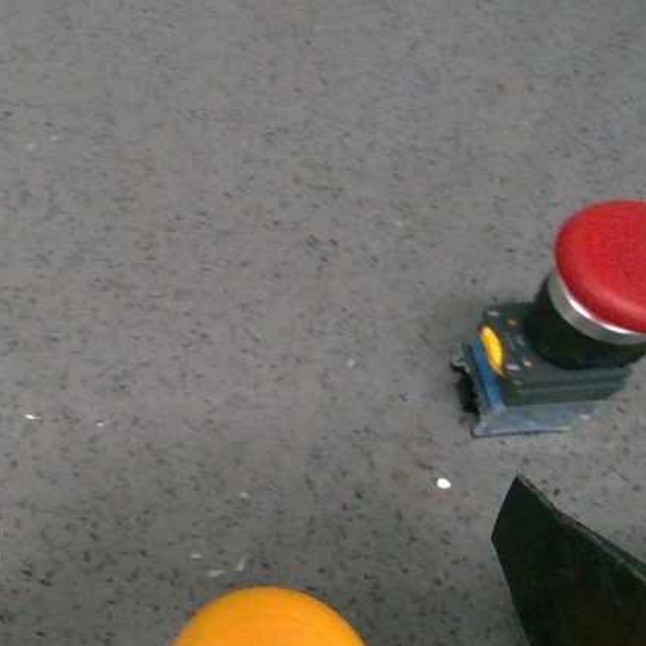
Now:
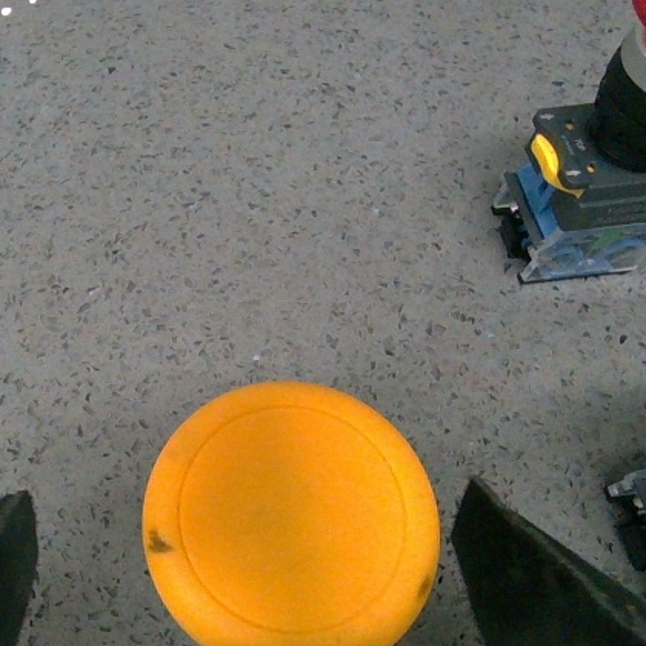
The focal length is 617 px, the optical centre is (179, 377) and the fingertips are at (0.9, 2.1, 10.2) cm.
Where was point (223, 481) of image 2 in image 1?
out of view
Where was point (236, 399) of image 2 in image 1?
[235, 605]
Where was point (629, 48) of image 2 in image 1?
[553, 283]
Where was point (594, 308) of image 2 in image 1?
[533, 462]
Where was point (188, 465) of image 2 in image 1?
out of view
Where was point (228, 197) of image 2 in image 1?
[223, 340]
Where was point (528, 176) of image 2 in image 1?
[479, 352]
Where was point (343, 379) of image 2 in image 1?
[319, 518]
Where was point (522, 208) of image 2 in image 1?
[473, 374]
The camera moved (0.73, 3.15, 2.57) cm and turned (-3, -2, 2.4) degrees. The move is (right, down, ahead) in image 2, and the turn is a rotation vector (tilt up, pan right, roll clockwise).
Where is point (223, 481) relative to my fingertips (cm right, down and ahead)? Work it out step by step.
In image 1: out of view, so can't triangulate
Estimated depth: about 8.0 cm
Right of the camera = (x - centre x) * depth / focal length = (223 - 179) * 8.0 / 617 = 0.6 cm
Down from the camera = (y - centre y) * depth / focal length = (481 - 377) * 8.0 / 617 = 1.3 cm
From the fingertips = (right, down, depth) - fingertips = (0.6, 1.3, 8.0) - (0.9, 2.1, 10.2) = (-0.3, -0.8, -2.2) cm
Would the fingertips close on that exact spot? maybe
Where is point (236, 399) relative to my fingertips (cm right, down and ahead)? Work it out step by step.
In image 1: (235, 605)
Lens distortion: small
Corrected for the turn = (235, 605) rotated by (3, 2, -2.4) degrees = (264, 567)
Parallax in y = 567 - 399 = 168 px
Pixels from centre = 567 - 377 = 190 px
Depth = (focal length * move down - pixels from centre * move ahead) / parallax = (617 * 3.15 - 190 * 2.57) / 168 = (1943.55 - 488.3) / 168 = 1455.25 / 168 = 8.7 cm
Right of the camera = (x - centre x) * depth / focal length = (236 - 179) * 8.7 / 617 = 0.8 cm
Down from the camera = (y - centre y) * depth / focal length = (399 - 377) * 8.7 / 617 = 0.3 cm
From the fingertips = (right, down, depth) - fingertips = (0.8, 0.3, 8.7) - (0.9, 2.1, 10.2) = (-0.1, -1.8, -1.5) cm
Would the fingertips close on that exact spot? no
